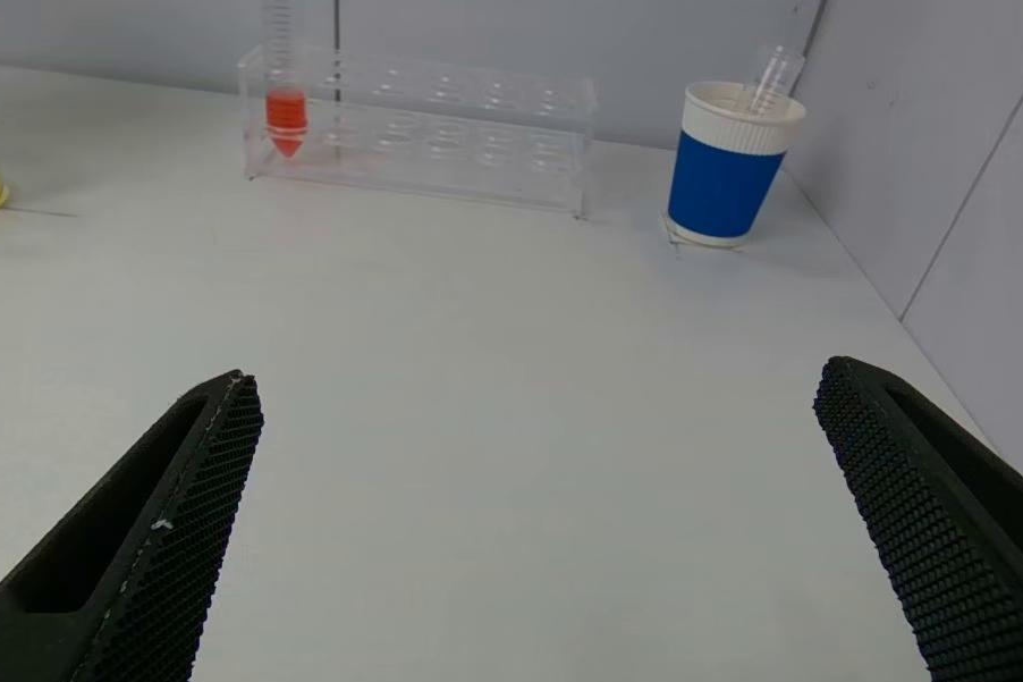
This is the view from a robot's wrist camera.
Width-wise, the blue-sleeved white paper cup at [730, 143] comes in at 0.06 meters.
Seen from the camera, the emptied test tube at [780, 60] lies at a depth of 0.62 meters.
